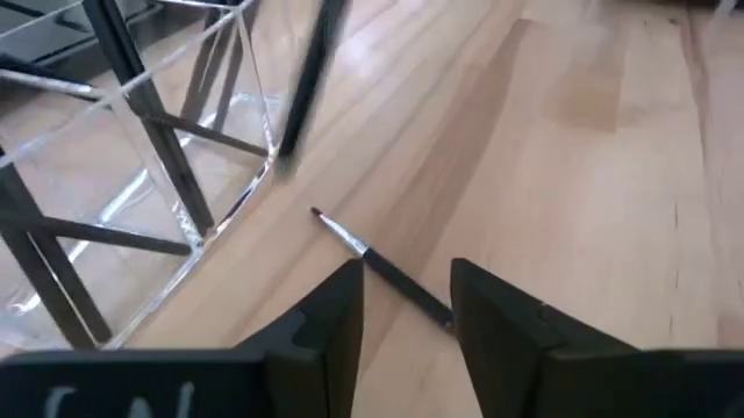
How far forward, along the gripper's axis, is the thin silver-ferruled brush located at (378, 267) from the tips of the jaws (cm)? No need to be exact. ~5 cm
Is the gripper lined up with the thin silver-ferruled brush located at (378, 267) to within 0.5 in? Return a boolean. false
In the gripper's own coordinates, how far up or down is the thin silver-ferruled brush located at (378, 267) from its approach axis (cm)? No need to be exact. down by 2 cm
